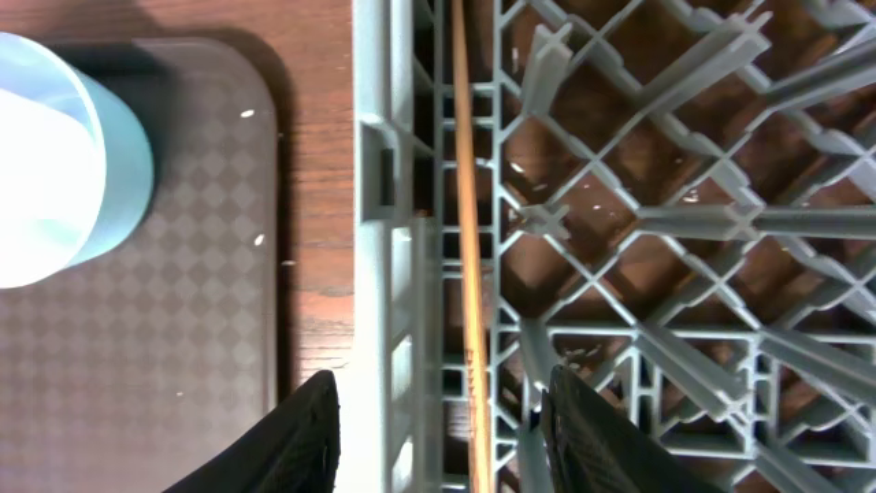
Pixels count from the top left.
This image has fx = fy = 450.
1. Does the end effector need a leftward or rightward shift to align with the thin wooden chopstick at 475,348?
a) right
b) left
a
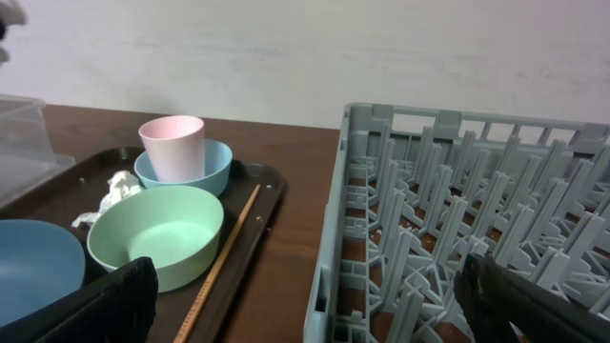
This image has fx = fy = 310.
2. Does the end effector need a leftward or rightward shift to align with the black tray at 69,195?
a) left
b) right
a
